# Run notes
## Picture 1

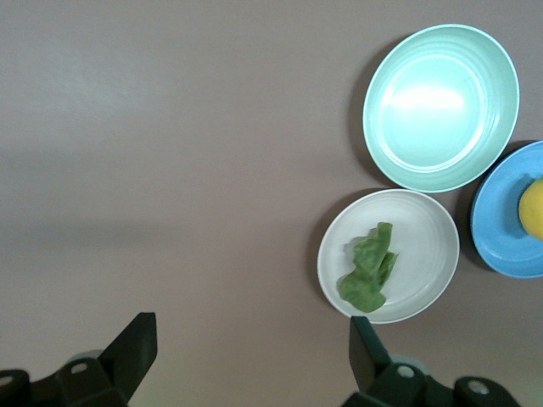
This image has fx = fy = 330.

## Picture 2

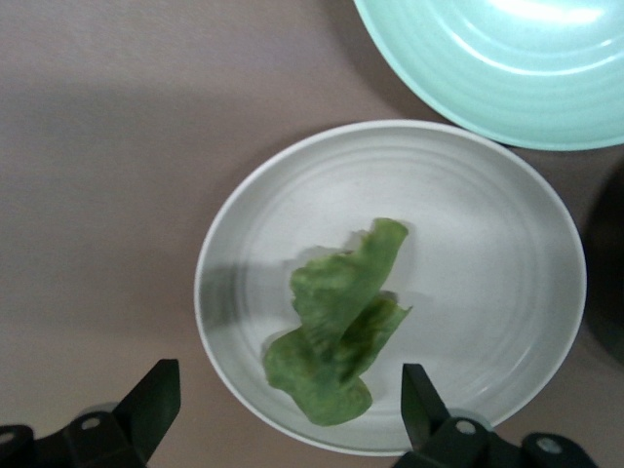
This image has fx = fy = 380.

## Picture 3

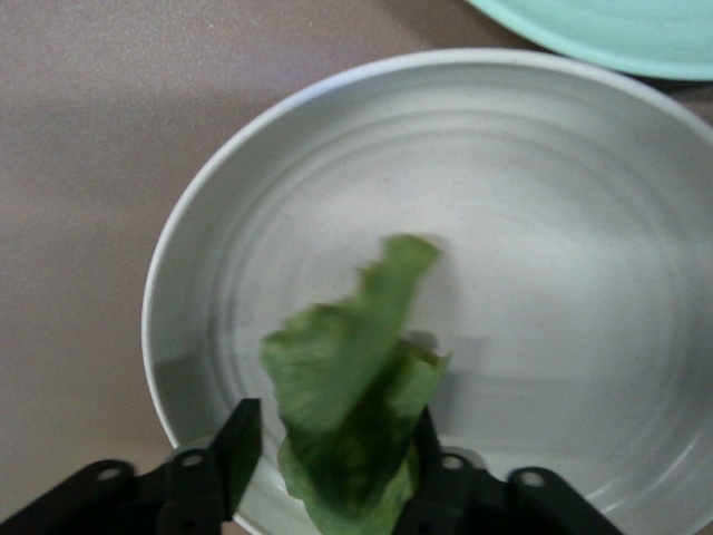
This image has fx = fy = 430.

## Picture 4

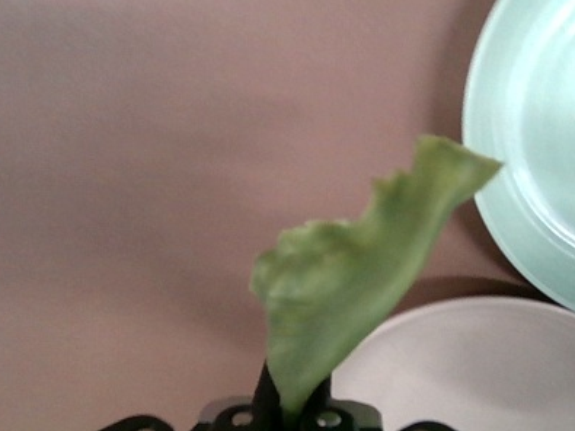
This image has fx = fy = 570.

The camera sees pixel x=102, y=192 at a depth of 293 mm.
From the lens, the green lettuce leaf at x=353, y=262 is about 136 mm away.
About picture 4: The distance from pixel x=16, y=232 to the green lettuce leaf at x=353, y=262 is 231 mm.
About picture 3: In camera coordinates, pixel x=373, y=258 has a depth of 142 mm.
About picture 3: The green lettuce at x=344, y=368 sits 125 mm from the camera.
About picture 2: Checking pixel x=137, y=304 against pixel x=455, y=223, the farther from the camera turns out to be pixel x=137, y=304.
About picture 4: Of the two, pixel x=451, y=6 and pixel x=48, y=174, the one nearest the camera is pixel x=451, y=6.
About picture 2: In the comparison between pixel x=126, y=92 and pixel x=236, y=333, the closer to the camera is pixel x=126, y=92.
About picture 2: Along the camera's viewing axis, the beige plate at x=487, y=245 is 198 mm out.
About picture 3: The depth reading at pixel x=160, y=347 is 143 mm.
